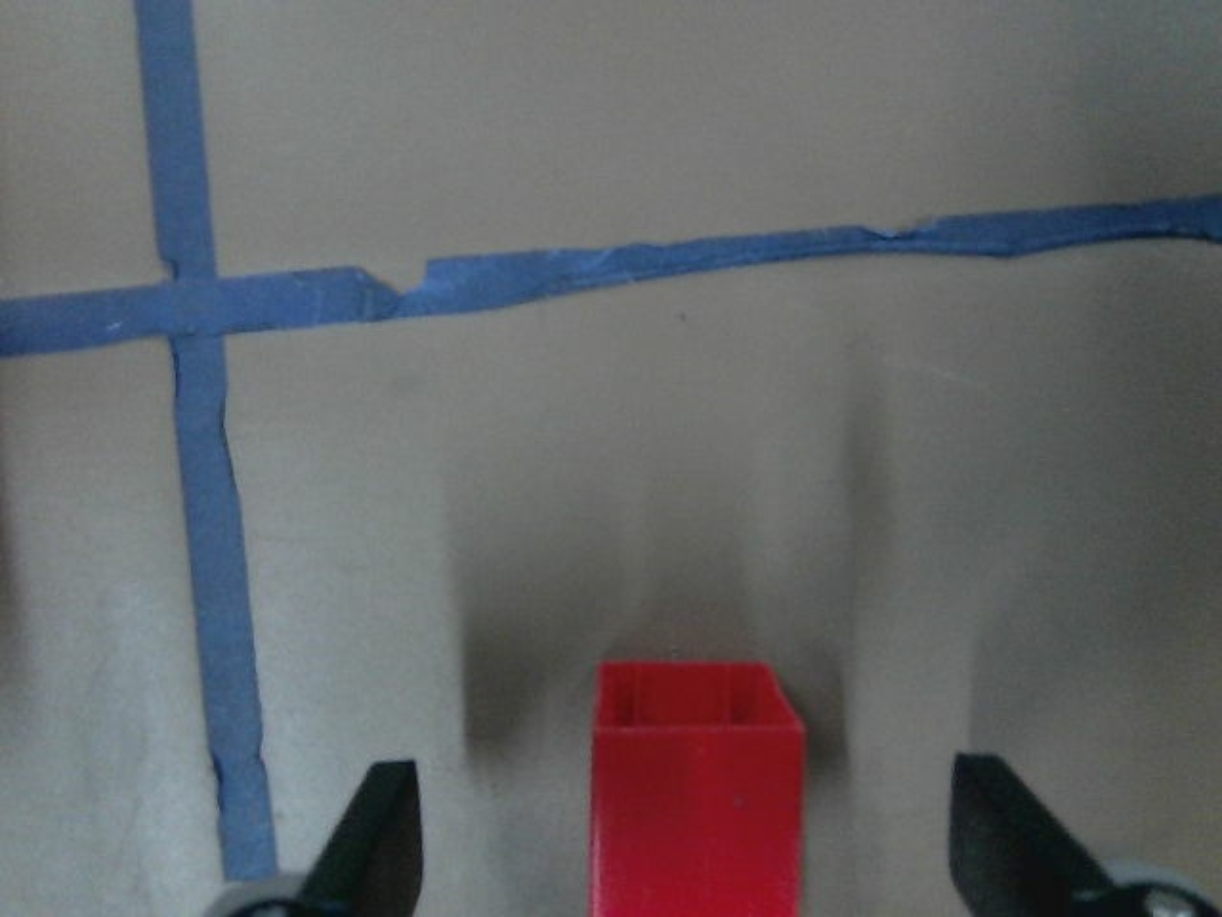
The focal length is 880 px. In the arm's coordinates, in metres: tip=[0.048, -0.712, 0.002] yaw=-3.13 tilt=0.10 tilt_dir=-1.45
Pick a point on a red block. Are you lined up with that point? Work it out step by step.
Red block: pixel (697, 784)
Spot straight below the gripper: (682, 784)
Gap right in the picture ≈ 0.001 m
Gap up in the picture ≈ 0.011 m
Picture right, in the arm's axes = (cos(yaw), sin(yaw)) = (cos(-3.13), sin(-3.13)) = (-1.000, -0.012)
Picture up, in the arm's axes = (-sin(yaw), cos(yaw)) = (0.012, -1.000)
Move = gap right * picture right + gap up * picture up = 0.001 * (-1.000, -0.012) + 0.011 * (0.012, -1.000) = (-0.001, -0.011) m
Goal = tip + move = (0.048, -0.712) + (-0.001, -0.011) = (0.047, -0.723) m
Distance to move = sqrt((-0.001)^2 + (-0.011)^2) = 0.011 m
Lined up (within 0.02 m)? 0.011 < 0.02, so yes
